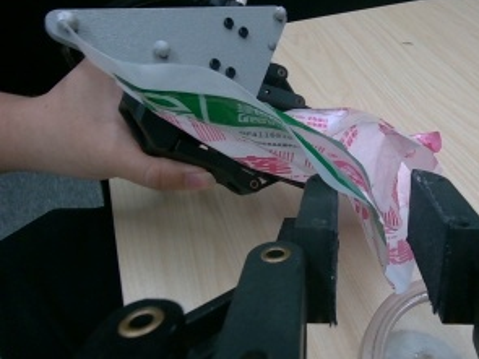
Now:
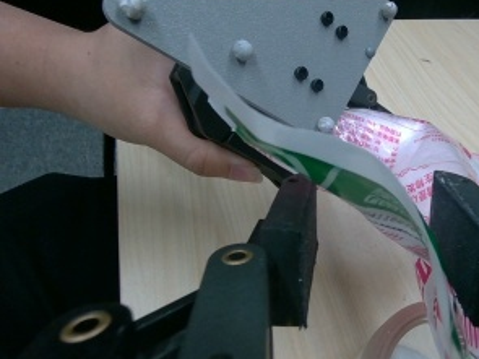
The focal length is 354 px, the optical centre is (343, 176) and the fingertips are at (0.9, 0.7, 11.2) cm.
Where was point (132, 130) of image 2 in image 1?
[92, 162]
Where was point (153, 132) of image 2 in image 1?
[111, 159]
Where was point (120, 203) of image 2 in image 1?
[116, 223]
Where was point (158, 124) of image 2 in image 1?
[114, 151]
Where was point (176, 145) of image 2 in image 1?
[133, 165]
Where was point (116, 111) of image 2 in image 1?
[75, 148]
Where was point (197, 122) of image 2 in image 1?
[148, 140]
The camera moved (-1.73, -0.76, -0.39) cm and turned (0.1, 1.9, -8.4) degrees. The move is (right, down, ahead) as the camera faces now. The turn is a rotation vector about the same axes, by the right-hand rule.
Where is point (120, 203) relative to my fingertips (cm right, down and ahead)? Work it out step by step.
Same point in image 1: (116, 223)
Lens distortion: small
With the camera's turn undone = (116, 223) rotated by (-0.1, -1.9, 8.4) degrees = (94, 189)
Disparity in x = 94 - 120 = -26 px
Pixels from centre = 94 - 343 = -249 px
Depth = (focal length * move right - pixels from centre * move ahead) / disparity = (354 * (-1.73) - (-249) * (-0.39)) / (-26) = (-612.42 - 97.11) / (-26) = -709.53 / (-26) = 27.3 cm
Right of the camera = (x - centre x) * depth / focal length = (120 - 343) * 27.3 / 354 = -17.2 cm
Down from the camera = (y - centre y) * depth / focal length = (203 - 176) * 27.3 / 354 = 2.1 cm
Offset = (right, down, depth) - fingertips = (-17.2, 2.1, 27.3) - (0.9, 0.7, 11.2) = (-18.1, 1.4, 16.1) cm
Would closing now pinch that exact spot? no
